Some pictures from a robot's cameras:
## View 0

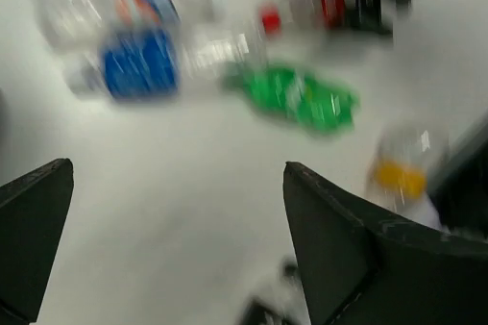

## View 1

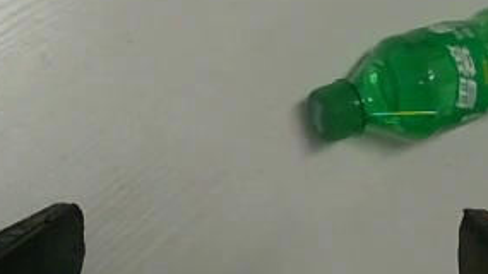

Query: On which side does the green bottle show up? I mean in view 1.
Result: right
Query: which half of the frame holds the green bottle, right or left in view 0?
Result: right
